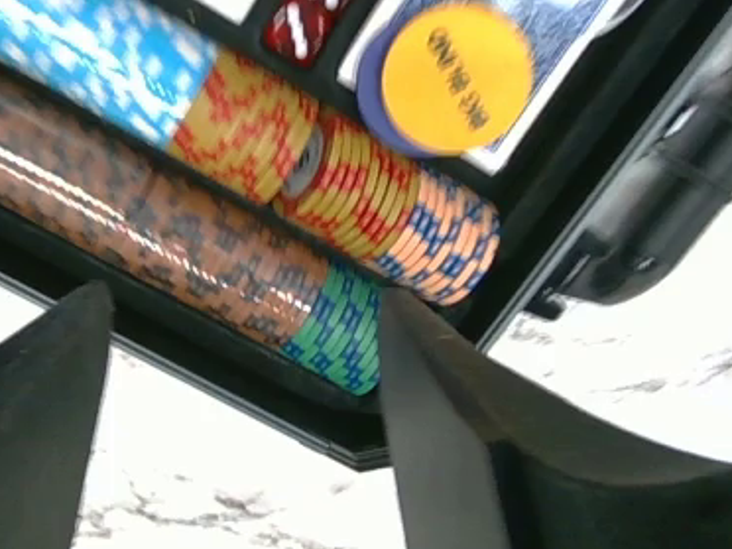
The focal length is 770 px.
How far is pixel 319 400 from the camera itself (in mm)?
286

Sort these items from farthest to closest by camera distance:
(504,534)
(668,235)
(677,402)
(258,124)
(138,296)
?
(677,402) > (668,235) > (138,296) > (258,124) > (504,534)

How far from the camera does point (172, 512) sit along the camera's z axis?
0.352m

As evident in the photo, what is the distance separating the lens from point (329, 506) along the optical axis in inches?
13.99

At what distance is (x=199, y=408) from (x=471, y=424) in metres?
0.262

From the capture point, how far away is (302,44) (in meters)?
0.248

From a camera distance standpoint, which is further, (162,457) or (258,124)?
(162,457)

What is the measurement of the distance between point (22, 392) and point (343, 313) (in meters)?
0.176

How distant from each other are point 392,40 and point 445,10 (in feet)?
0.061

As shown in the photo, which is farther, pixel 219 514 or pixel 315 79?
pixel 219 514

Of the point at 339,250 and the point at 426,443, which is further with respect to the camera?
the point at 339,250

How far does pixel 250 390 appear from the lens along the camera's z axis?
0.274 m

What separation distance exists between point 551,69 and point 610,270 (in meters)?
0.077

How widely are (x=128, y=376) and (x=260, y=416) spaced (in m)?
0.080

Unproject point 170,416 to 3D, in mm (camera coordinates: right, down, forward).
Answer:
(-85, 61, 331)

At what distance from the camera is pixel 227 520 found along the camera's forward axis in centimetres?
35.5

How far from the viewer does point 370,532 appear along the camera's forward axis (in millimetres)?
363

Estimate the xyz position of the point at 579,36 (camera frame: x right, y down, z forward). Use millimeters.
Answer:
(68, -76, 248)

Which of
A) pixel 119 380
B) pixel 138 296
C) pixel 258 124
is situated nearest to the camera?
pixel 258 124

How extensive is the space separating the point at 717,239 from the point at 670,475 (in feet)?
0.899

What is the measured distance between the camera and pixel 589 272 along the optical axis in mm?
275

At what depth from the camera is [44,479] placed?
106mm

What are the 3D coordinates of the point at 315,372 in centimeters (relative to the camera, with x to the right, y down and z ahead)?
(-1.8, 3.5, 27.9)
